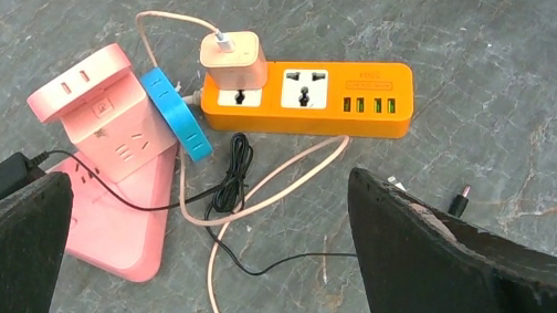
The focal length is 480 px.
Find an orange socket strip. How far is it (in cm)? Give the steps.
Location: (322, 97)
Edge pixels: (202, 92), (413, 101)
Size in the image = √((413 - 202)² + (101 - 92)²) = 211 px
True size ≈ 15.7 cm
Distance = focal length × true size / size in the image = 480 × 15.7 / 211 = 35.7 cm
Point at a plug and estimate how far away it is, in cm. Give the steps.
Location: (237, 68)
Edge pixels: (200, 63), (264, 59)
Size in the image = √((264 - 200)² + (63 - 59)²) = 64 px
True size ≈ 4.6 cm
Distance = focal length × true size / size in the image = 480 × 4.6 / 64 = 34.5 cm
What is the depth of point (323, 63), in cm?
37.1
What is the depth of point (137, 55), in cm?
45.0
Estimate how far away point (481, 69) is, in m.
0.375
